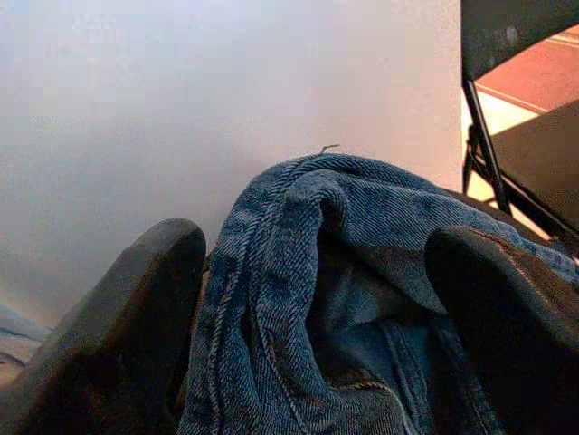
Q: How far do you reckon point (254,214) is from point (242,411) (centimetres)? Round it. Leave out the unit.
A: 5
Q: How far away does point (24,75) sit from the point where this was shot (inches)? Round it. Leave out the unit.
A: 11
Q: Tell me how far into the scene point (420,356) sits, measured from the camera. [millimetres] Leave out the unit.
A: 131
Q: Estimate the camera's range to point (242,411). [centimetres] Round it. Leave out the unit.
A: 9
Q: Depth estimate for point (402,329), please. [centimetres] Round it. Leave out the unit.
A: 14
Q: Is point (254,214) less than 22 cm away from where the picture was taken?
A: Yes
